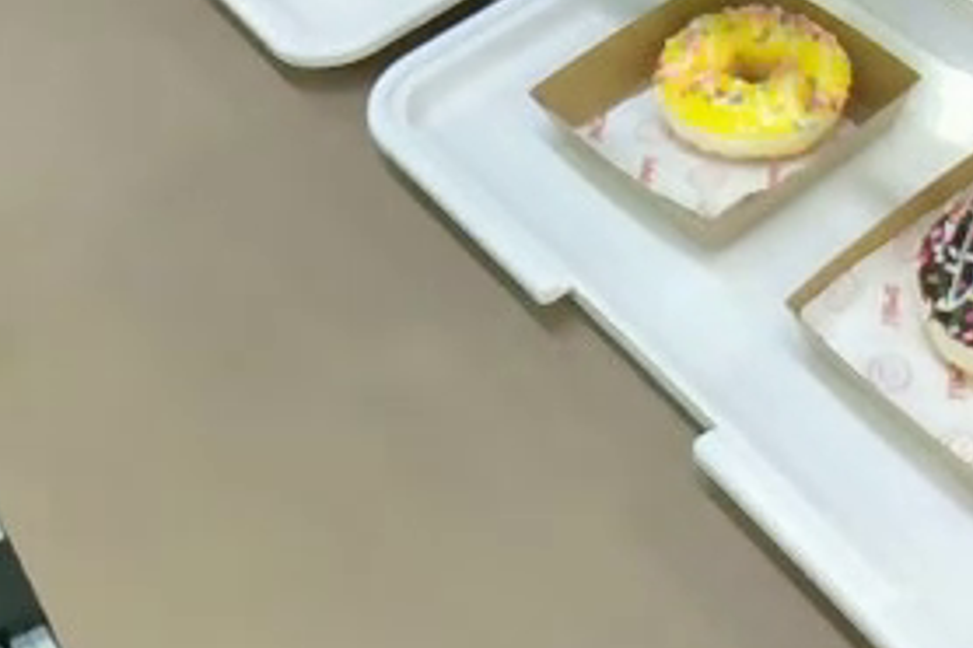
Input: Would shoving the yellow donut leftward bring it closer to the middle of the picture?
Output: yes
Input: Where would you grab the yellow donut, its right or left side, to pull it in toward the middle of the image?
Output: left
